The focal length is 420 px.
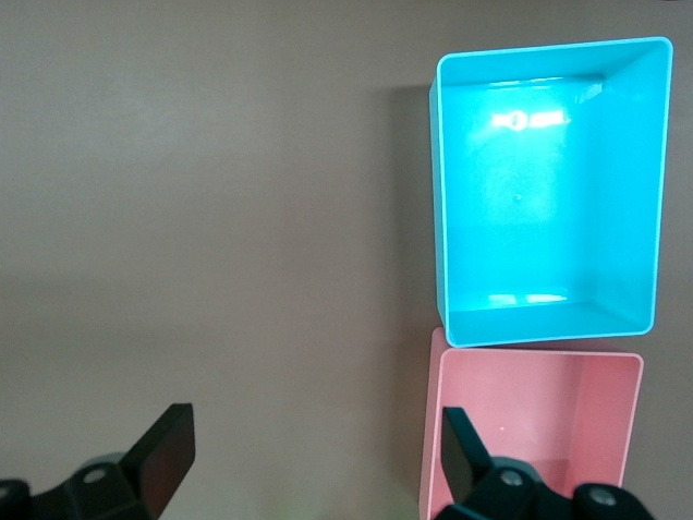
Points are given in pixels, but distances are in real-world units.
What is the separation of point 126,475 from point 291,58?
19.24 inches

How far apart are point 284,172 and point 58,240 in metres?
0.305

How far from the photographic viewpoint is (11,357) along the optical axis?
0.570m

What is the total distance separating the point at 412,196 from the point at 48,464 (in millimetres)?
638

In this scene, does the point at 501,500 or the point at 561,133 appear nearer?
the point at 501,500

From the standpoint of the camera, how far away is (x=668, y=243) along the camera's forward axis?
553 mm

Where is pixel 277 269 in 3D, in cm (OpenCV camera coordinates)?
(-9.0, 1.3, 54.9)

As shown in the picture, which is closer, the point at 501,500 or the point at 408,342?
the point at 501,500

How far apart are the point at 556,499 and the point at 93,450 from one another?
2.230ft

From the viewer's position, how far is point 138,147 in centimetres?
51.6

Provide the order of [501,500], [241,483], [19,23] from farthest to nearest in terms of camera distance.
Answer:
[241,483], [19,23], [501,500]

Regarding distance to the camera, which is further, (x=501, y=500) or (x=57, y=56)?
(x=57, y=56)

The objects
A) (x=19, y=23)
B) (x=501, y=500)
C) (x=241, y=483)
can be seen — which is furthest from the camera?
(x=241, y=483)

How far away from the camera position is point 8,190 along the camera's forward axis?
0.526 m

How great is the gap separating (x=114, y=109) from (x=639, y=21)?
2.131 feet

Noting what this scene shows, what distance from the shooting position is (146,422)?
0.589 metres

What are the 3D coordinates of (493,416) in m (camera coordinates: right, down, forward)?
(0.208, 0.223, 0.594)

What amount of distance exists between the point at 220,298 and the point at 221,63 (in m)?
0.289

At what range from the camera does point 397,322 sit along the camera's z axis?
0.568 meters

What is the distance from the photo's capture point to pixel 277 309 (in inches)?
22.04

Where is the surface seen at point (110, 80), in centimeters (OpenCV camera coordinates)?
(-28.1, -21.5, 50.1)

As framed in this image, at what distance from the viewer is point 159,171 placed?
1.715 feet

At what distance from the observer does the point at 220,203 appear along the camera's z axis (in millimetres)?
531
